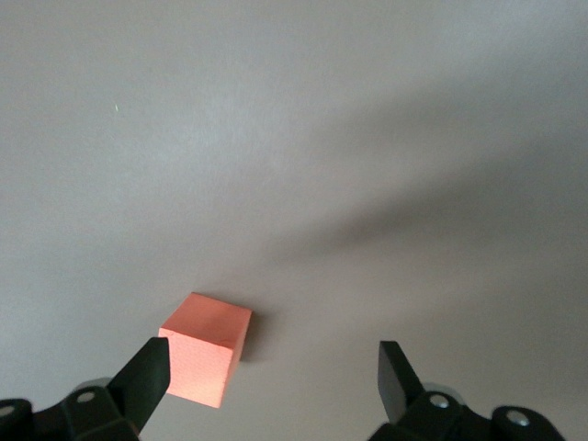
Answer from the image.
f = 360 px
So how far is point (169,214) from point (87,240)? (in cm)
The actual distance between point (169,214) and point (87,240) is close to 8.4 cm.
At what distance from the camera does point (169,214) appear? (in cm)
Measured from the camera, point (169,214) is 30.7 cm away.
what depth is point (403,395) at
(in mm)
The distance from the camera to point (403,395) is 115 mm.
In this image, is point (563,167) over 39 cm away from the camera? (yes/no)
no
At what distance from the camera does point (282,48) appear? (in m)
From where the picture was taken, point (282,48) is about 0.263 m away.
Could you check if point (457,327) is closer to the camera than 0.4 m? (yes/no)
yes
